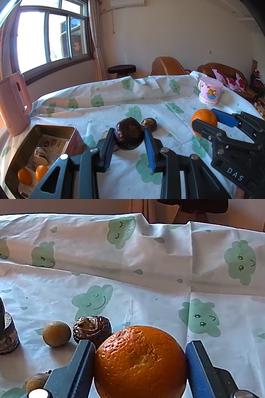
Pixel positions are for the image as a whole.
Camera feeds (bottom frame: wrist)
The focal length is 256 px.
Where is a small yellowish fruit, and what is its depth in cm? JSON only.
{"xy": [57, 334], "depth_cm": 22.3}
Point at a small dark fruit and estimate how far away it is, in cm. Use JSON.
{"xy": [92, 329], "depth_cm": 22.6}
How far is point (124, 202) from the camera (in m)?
2.299
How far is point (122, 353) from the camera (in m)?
0.108
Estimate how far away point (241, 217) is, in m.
2.226
